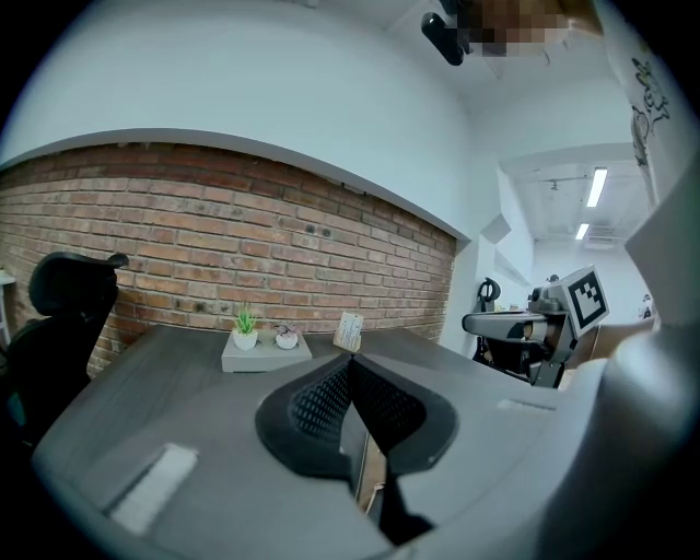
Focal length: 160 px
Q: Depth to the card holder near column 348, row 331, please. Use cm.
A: 61.9
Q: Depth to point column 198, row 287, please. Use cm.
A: 46.8
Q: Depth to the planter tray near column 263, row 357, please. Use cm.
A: 37.5
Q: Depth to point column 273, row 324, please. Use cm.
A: 61.2
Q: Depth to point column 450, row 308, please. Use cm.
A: 117.4
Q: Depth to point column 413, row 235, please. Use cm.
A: 92.9
